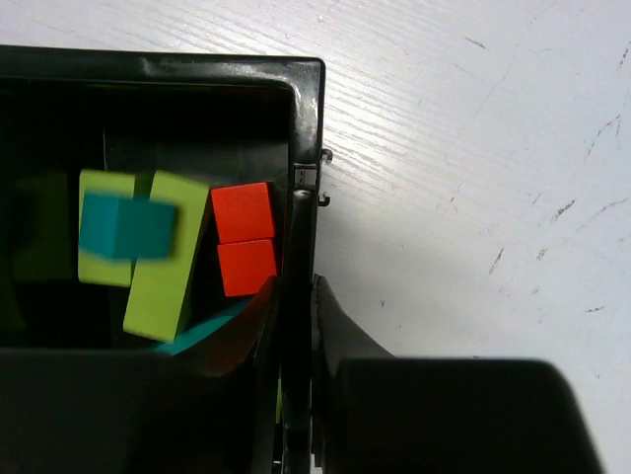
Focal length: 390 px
Query: how far apart the spot at (395, 198) and the teal cube at (126, 225)
Give it in cm.
Result: 13 cm
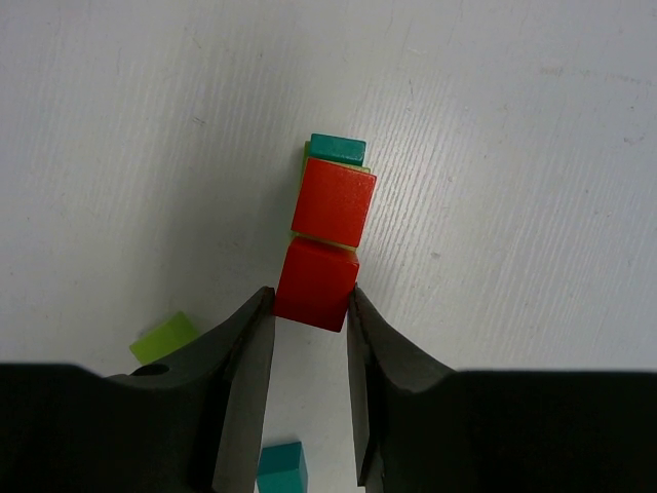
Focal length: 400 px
Query: how far apart the spot at (86, 161) and the red cube at (316, 282)
Give it in cm.
Result: 17 cm
